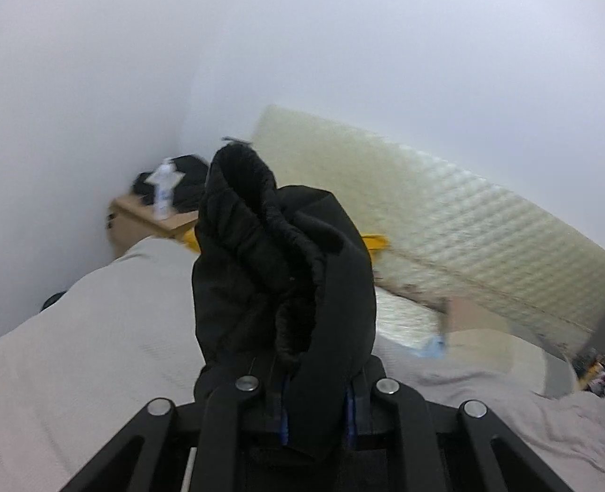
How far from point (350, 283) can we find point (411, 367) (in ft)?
1.833

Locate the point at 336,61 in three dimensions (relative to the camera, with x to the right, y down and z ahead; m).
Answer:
(0.122, -0.710, 0.952)

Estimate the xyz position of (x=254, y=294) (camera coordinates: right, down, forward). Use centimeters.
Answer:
(-1.9, 1.9, 11.0)

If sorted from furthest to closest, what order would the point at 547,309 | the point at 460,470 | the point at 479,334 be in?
the point at 547,309 > the point at 479,334 > the point at 460,470

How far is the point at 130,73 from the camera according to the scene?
0.815 metres

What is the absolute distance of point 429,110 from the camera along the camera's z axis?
89.1 centimetres

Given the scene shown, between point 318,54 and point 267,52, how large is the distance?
0.235 m

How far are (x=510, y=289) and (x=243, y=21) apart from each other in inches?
62.52

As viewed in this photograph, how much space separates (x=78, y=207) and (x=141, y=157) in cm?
36.1

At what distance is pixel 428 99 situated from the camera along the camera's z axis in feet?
2.889

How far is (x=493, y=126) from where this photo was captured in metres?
0.816

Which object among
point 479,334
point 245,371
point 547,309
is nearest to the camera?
point 245,371

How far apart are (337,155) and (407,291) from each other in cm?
55.0

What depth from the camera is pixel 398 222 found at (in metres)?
0.966

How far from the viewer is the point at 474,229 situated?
0.877 meters

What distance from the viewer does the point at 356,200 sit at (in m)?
0.996

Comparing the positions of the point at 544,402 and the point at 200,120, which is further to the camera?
the point at 200,120

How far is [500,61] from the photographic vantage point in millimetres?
723

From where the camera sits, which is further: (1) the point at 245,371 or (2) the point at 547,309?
(2) the point at 547,309

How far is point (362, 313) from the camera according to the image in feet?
0.305

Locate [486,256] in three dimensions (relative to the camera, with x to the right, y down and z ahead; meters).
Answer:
(0.650, 0.032, 0.881)

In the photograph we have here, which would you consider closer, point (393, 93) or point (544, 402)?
point (544, 402)

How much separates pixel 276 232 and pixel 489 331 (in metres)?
0.888
